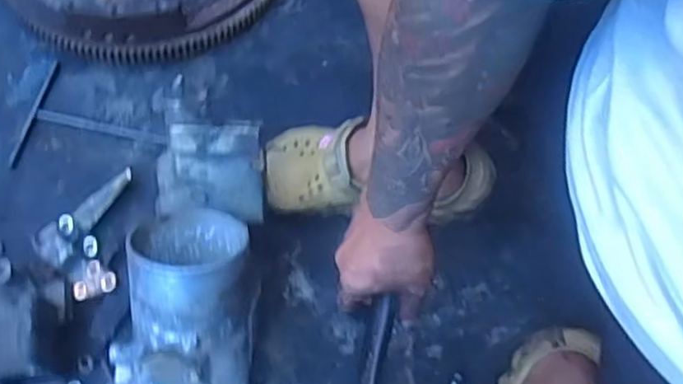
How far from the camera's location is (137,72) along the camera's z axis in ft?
2.951

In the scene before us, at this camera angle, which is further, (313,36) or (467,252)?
(313,36)

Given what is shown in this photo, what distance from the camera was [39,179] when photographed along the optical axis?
81.2cm

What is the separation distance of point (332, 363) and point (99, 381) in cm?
27.8

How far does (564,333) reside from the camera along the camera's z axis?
2.388ft

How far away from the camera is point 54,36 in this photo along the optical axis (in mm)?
818

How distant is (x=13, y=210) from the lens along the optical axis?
0.796 meters

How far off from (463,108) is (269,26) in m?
0.548

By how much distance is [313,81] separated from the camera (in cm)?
89.5

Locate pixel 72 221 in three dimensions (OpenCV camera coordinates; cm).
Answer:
(-34.9, 3.8, 78.0)

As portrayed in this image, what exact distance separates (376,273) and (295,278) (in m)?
0.266

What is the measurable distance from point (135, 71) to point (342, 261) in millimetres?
492

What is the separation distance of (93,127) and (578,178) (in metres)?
0.669

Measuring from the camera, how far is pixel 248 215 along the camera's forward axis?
709 millimetres

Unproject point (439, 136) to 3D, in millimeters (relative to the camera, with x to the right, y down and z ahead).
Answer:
(66, -41, 473)

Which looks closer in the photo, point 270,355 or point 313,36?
point 270,355

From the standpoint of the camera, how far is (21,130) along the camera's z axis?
839 millimetres

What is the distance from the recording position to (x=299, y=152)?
810 millimetres

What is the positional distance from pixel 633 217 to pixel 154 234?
484 millimetres

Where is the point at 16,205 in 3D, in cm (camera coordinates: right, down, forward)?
(-43.9, 1.9, 79.7)
